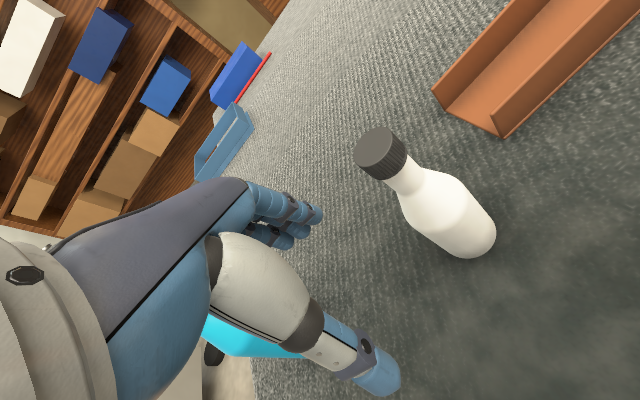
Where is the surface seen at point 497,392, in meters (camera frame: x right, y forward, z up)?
(0.176, 0.266, -0.191)

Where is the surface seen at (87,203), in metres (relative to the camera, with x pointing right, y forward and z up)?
(-2.758, 3.182, -0.042)

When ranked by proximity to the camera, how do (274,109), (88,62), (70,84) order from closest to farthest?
(274,109) < (88,62) < (70,84)

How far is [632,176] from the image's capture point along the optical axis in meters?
0.261

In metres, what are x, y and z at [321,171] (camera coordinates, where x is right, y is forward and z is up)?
(0.003, 0.614, 0.065)

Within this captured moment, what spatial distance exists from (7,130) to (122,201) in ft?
4.045

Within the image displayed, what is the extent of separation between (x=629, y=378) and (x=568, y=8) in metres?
0.437

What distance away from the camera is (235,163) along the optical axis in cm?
100.9

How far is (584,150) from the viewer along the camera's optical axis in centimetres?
29.4

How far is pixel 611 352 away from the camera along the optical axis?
22.8 cm

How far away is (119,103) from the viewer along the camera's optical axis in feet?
10.427

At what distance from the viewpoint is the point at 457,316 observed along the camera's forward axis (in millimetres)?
316

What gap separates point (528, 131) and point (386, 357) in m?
0.367

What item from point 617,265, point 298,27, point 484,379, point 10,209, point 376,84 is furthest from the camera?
point 10,209

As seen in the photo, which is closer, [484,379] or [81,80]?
[484,379]

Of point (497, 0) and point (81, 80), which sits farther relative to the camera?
point (81, 80)

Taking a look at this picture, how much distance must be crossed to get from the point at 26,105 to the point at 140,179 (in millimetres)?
1238

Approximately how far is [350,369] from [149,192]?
4.583m

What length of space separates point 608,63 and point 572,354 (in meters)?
0.324

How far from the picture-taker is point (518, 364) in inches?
10.39

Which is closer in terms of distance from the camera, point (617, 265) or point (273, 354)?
point (617, 265)

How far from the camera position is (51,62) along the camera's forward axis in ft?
9.096

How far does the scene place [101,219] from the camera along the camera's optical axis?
11.000 ft
